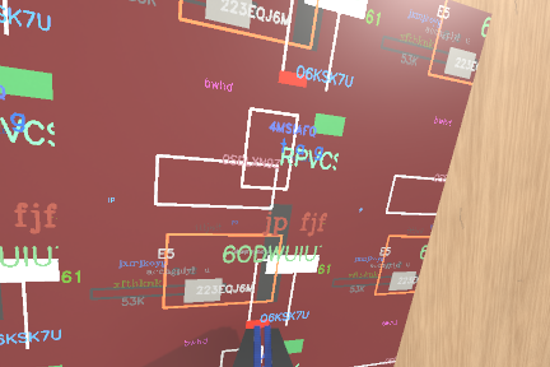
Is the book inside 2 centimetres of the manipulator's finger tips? nope
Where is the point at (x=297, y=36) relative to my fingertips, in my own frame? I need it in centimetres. right by 1.0 centimetres, up by 8.6 centimetres, forward by 2.7 centimetres
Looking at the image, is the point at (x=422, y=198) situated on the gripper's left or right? right
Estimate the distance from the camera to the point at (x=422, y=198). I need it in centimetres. 13.5 centimetres
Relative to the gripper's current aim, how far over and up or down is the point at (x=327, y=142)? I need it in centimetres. right by 2.0 centimetres, up by 5.8 centimetres
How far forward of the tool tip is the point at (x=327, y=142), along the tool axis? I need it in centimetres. 2.6 centimetres
